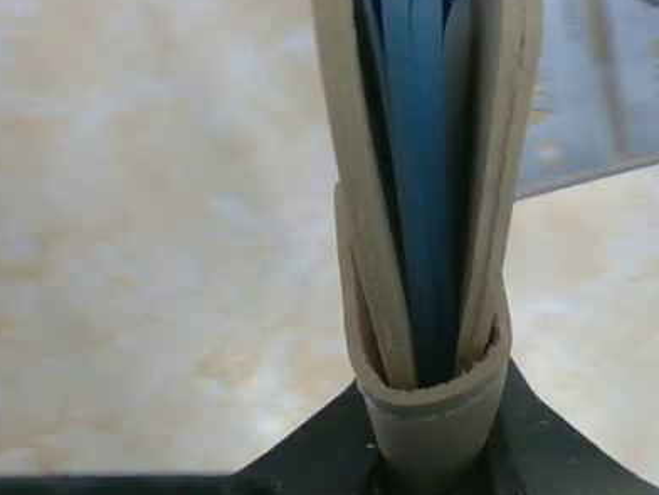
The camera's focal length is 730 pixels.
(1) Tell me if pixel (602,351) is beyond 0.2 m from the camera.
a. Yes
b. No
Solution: a
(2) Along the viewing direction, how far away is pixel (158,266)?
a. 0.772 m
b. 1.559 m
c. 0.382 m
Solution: c
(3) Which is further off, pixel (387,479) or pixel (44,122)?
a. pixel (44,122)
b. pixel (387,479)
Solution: a
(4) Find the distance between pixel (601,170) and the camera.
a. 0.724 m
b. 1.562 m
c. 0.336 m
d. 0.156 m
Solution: c
